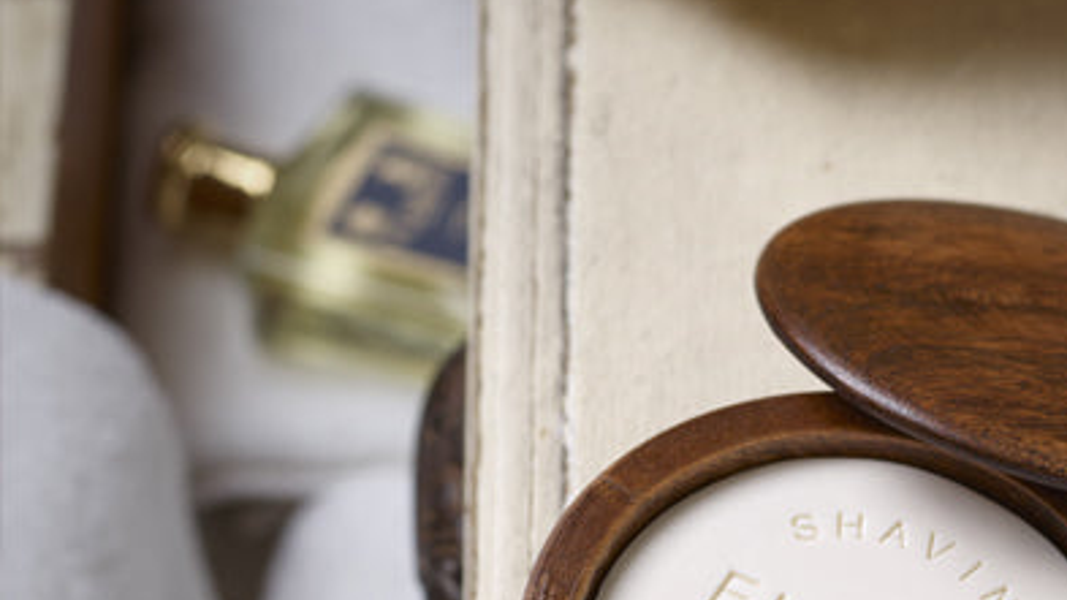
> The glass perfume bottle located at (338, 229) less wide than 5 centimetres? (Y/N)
N
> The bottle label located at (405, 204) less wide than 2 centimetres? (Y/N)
N
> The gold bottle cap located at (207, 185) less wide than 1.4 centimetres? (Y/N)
N
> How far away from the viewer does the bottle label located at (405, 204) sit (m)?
0.606
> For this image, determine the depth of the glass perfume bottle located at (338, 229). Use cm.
60.2
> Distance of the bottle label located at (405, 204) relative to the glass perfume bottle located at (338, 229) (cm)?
1.8
